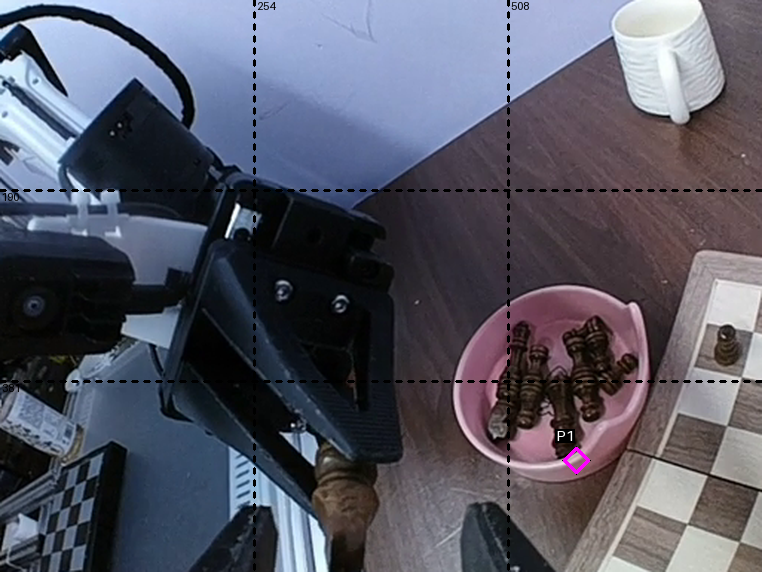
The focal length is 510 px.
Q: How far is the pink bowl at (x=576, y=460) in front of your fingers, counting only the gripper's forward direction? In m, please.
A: 0.115 m.
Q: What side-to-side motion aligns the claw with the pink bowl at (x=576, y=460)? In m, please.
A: 0.114 m to the right.
